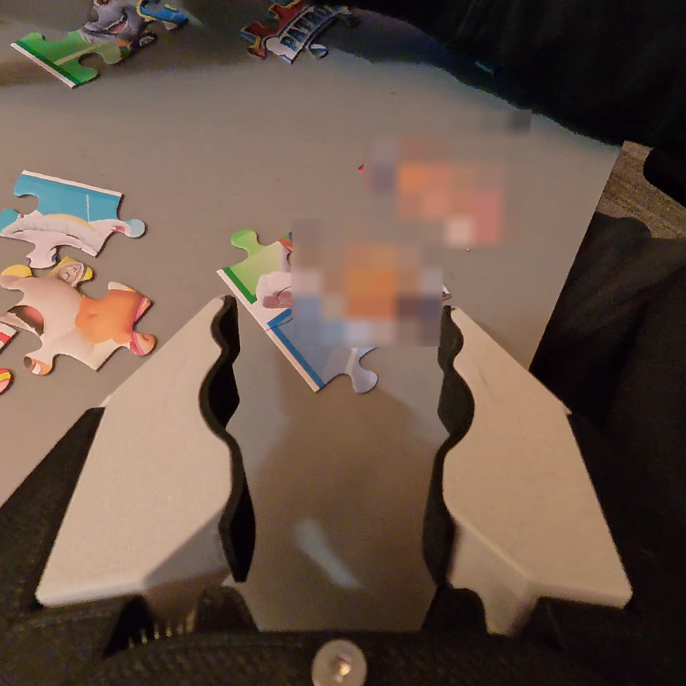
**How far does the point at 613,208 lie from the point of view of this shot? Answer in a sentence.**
The camera is 1.242 m from the point at 613,208.

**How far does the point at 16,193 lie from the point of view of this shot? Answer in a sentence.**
The camera is 0.186 m from the point at 16,193.

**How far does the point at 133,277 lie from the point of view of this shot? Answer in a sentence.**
The camera is 0.181 m from the point at 133,277.

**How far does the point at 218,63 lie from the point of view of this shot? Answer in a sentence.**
The camera is 0.241 m from the point at 218,63.

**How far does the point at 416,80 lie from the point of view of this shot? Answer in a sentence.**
The camera is 0.268 m from the point at 416,80.

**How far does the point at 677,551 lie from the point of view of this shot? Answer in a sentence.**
The camera is 0.065 m from the point at 677,551.

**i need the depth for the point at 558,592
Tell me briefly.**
About 0.061 m from the camera.

